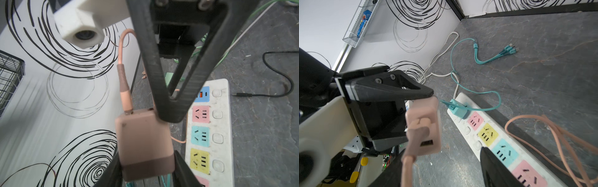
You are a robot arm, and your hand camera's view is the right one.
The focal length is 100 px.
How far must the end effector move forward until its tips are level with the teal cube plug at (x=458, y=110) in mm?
147 mm in the pointing direction.
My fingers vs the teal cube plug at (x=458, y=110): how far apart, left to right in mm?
About 30 mm to the right, I think.
